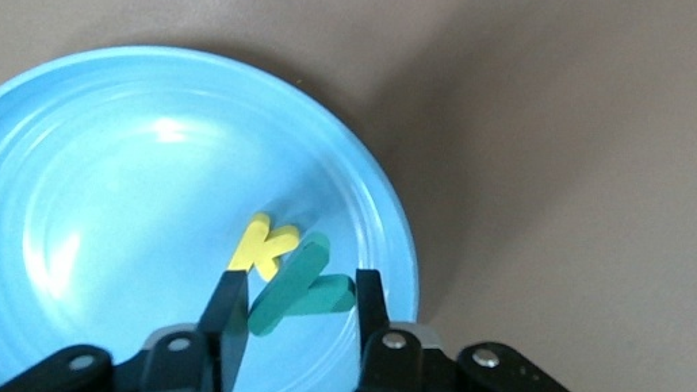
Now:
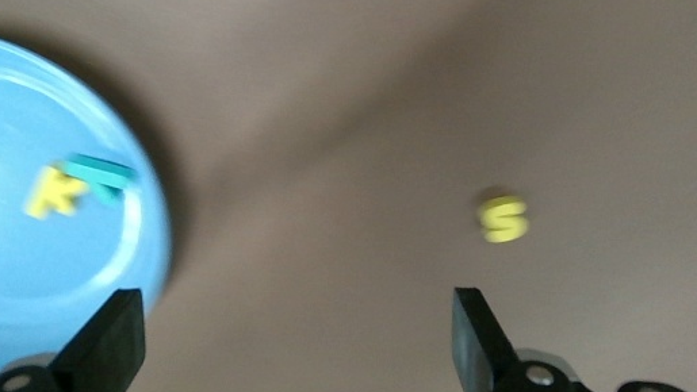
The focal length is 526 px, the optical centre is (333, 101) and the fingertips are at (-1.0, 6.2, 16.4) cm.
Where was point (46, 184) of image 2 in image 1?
[254, 245]
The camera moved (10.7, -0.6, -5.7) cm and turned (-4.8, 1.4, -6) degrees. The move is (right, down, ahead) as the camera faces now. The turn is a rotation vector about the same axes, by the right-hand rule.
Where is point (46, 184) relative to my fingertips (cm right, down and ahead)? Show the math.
Same point in image 1: (254, 245)
Lens distortion: small
Corrected for the turn = (254, 245) rotated by (4.8, -1.4, 6) degrees = (230, 190)
Disparity in x = 230 - 46 = 184 px
Pixels from centre = 230 - 333 = -103 px
Depth = (focal length × move right - pixels from centre × move ahead) / disparity = (526 × 10.7 - (-103) × (-5.7)) / 184 = (5628.2 - 587.1) / 184 = 5041.1 / 184 = 27.4 cm
Right of the camera ≈ -15.1 cm
Down from the camera ≈ 4.3 cm
Offset = (right, down, depth) - fingertips = (-15.1, 4.3, 27.4) - (-1.0, 6.2, 16.4) = (-14.1, -1.9, 11.0) cm
Would closing now pinch that exact spot? no
